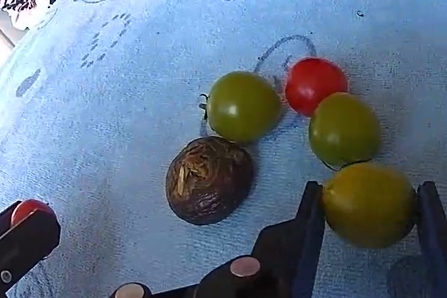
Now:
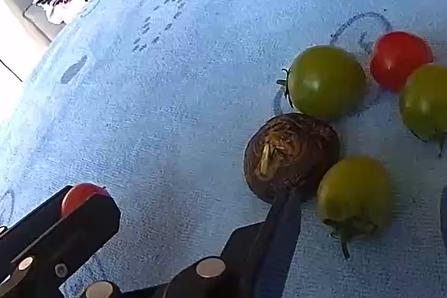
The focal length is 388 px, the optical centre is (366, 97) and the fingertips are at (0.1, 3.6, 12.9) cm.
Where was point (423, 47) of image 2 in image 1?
[338, 74]
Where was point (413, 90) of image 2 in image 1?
[320, 119]
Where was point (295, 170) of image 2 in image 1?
[208, 192]
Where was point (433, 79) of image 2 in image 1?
[340, 110]
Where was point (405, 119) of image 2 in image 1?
[313, 147]
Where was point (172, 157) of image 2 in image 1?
[108, 174]
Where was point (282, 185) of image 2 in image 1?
[197, 206]
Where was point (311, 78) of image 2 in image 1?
[228, 104]
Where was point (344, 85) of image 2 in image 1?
[258, 111]
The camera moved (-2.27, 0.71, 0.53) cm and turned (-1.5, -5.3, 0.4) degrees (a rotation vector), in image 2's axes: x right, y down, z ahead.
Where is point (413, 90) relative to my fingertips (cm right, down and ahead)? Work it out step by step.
Same point in image 1: (320, 119)
Lens distortion: small
Corrected for the turn = (320, 119) rotated by (1.5, 5.3, -0.4) degrees = (356, 109)
Shift in x = 356 - 413 = -57 px
Pixels from centre = 356 - 366 = -10 px
Depth = (focal length × move right - pixels from centre × move ahead) / shift = (388 × (-2.27) - (-10) × 0.53) / (-57) = (-880.76 - (-5.3)) / (-57) = -875.46 / (-57) = 15.4 cm
Right of the camera = (x - centre x) × depth / focal length = (413 - 366) × 15.4 / 388 = 1.9 cm
Down from the camera = (y - centre y) × depth / focal length = (90 - 97) × 15.4 / 388 = -0.3 cm
Offset = (right, down, depth) - fingertips = (1.9, -0.3, 15.4) - (0.1, 3.6, 12.9) = (1.8, -3.9, 2.5) cm
Between the fingers? no
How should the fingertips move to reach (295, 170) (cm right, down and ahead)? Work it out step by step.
Same point in image 1: (208, 192)
Lens distortion: too large to triangulate
Estimated depth ≈ 14.4 cm
Right of the camera = (x - centre x) × depth / focal length = (295 - 366) × 14.4 / 388 = -2.6 cm
Down from the camera = (y - centre y) × depth / focal length = (170 - 97) × 14.4 / 388 = 2.7 cm
Offset = (right, down, depth) - fingertips = (-2.6, 2.7, 14.4) - (0.1, 3.6, 12.9) = (-2.7, -0.9, 1.5) cm
Between the fingers? no
